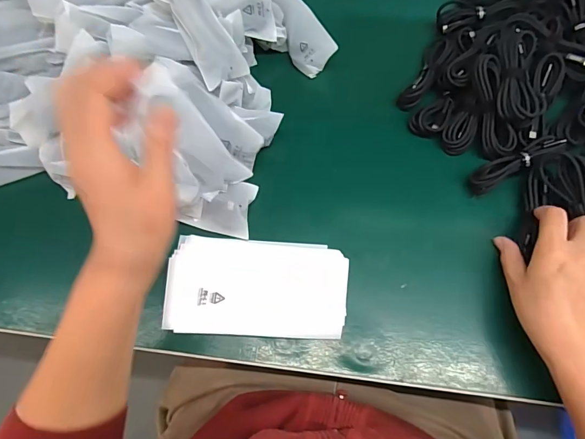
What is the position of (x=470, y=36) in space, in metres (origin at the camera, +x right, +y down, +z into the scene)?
(0.222, -0.229, 0.482)

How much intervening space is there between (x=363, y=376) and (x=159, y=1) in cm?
44.6

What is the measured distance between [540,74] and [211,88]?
0.370 meters

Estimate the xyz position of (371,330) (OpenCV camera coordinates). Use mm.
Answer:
(78, 110, 375)

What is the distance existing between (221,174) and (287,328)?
0.174 m

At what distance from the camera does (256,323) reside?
0.379 meters

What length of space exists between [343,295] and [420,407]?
0.156 metres

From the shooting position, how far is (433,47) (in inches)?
19.46

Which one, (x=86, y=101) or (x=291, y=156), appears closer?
(x=86, y=101)

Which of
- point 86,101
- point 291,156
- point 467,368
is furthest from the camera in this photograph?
point 291,156

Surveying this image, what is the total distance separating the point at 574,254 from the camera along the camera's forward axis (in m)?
0.324

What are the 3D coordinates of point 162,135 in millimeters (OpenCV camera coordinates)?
(-83, -54, 243)

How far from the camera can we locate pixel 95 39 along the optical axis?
1.360 ft

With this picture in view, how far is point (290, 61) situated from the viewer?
20.01 inches

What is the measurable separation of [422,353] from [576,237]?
171 millimetres

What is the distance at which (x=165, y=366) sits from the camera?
0.507 metres

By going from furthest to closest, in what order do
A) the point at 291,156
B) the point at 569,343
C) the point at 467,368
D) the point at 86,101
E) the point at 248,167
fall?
the point at 291,156 > the point at 248,167 > the point at 467,368 > the point at 569,343 > the point at 86,101

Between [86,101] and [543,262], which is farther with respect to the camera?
[543,262]

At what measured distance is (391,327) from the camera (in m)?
0.377

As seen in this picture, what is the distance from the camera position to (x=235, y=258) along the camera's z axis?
39.8 centimetres

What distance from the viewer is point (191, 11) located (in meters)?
0.403

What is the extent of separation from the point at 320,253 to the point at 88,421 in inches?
9.69

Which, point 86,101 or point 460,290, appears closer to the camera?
point 86,101
